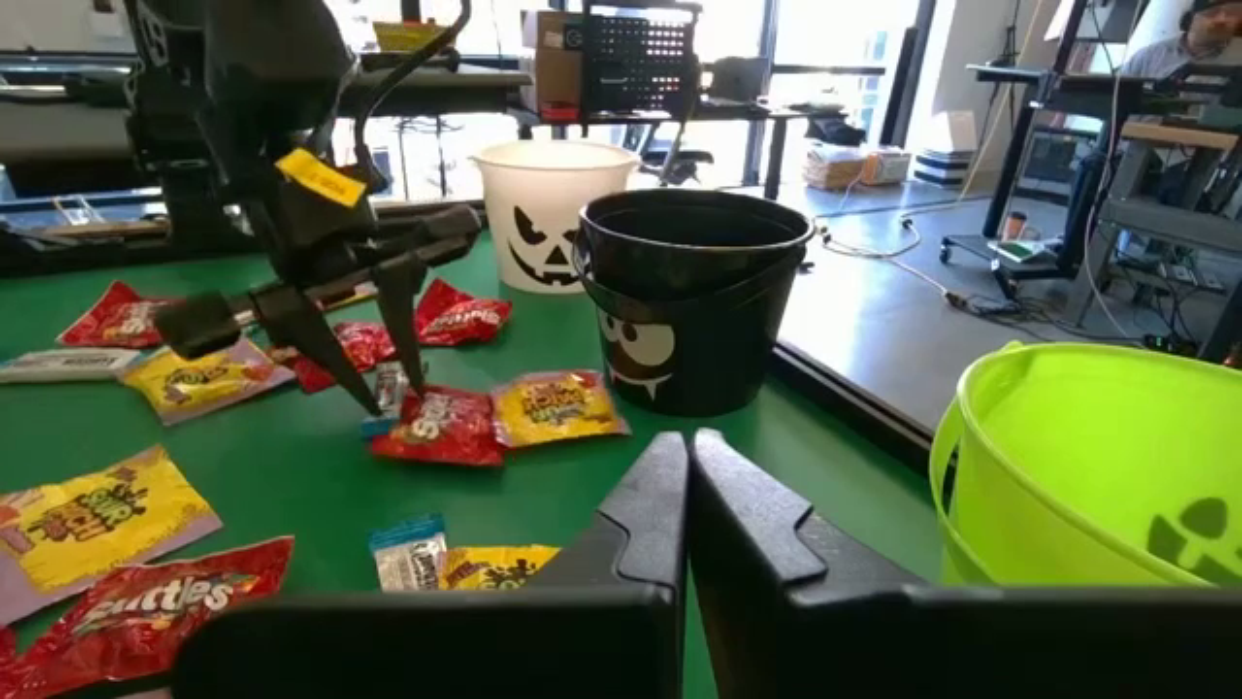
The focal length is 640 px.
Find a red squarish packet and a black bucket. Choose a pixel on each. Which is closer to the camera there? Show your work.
Red squarish packet: pixel (113, 641), depth ≈ 22.4 cm
Black bucket: pixel (687, 253), depth ≈ 34.6 cm
Comparison: 22.4 < 34.6
Answer: red squarish packet
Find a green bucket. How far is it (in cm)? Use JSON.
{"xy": [1093, 428], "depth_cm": 25.6}
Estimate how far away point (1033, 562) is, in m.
0.172
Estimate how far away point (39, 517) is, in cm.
29.1
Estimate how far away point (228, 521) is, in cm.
30.1
